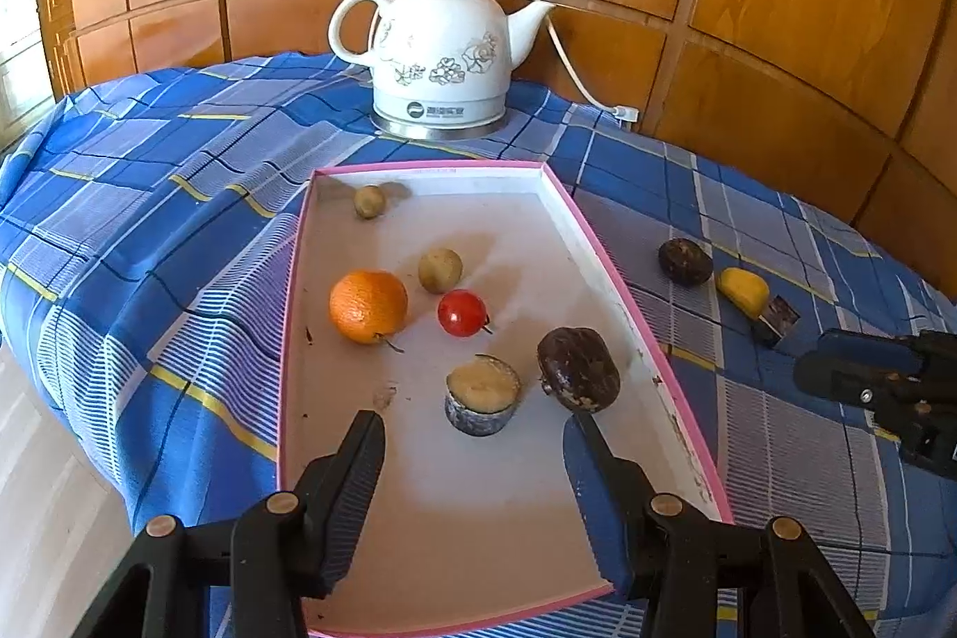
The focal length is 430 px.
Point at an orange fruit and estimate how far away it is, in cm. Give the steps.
Position in the image: (365, 301)
Endpoints: (329, 307), (406, 307)
Size in pixels = 406 - 329 = 77 px
Physical size ≈ 4.0 cm
Distance from the camera = focal length × physical size / size in pixels = 430 × 4.0 / 77 = 22.3 cm
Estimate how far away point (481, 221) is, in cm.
31.7
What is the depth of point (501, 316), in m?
0.256
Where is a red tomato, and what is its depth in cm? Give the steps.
Position in the image: (461, 314)
Endpoints: (448, 292), (475, 333)
Size in pixels = √((475 - 448)² + (333 - 292)²) = 49 px
Physical size ≈ 2.6 cm
Distance from the camera = focal length × physical size / size in pixels = 430 × 2.6 / 49 = 22.8 cm
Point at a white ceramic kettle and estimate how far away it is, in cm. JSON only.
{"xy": [446, 51], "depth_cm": 34.8}
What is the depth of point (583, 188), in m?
0.373
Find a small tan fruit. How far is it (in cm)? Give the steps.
Position in the image: (438, 267)
Endpoints: (418, 270), (462, 270)
Size in pixels = 462 - 418 = 44 px
Physical size ≈ 2.6 cm
Distance from the camera = focal length × physical size / size in pixels = 430 × 2.6 / 44 = 25.4 cm
